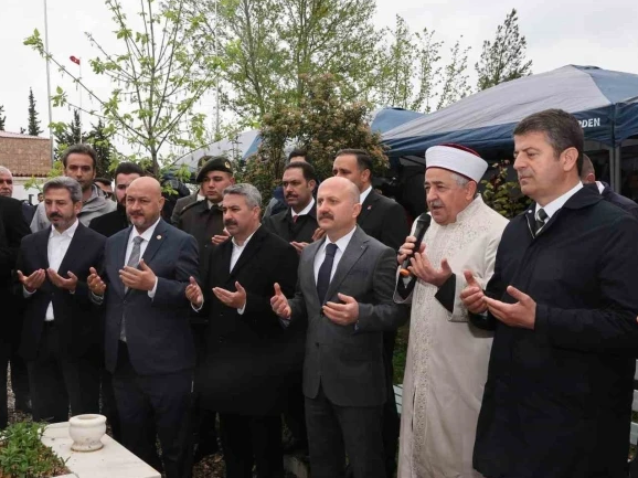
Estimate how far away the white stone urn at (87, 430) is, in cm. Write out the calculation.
Edges: (68, 430), (106, 430)
True size ≈ 18.2 cm
Size in the image = 106 - 68 = 38 px
Focal length ≈ 640 px
Distance from the camera = focal length × true size / size in the image = 640 × 18.2 / 38 = 306.5 cm
